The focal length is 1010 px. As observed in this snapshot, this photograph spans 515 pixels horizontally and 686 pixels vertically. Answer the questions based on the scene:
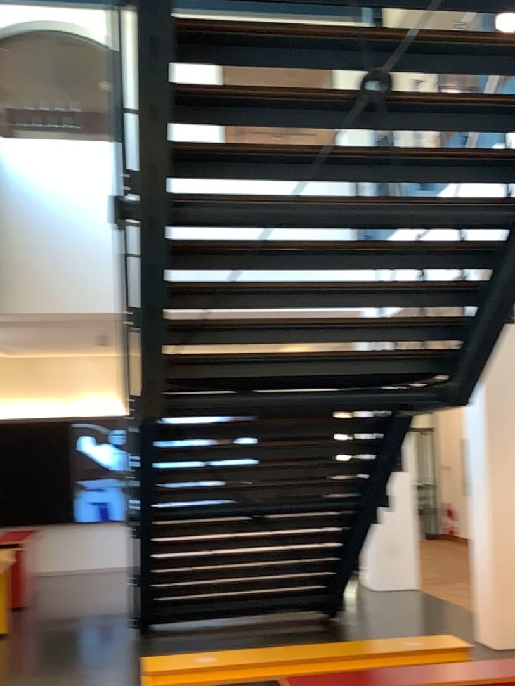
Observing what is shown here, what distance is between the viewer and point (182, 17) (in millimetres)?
4435

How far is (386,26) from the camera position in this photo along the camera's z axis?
14.9 ft

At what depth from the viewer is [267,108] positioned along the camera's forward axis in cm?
486

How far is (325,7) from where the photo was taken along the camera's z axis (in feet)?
14.6

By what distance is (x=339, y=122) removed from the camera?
4950 mm

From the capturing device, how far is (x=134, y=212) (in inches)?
198
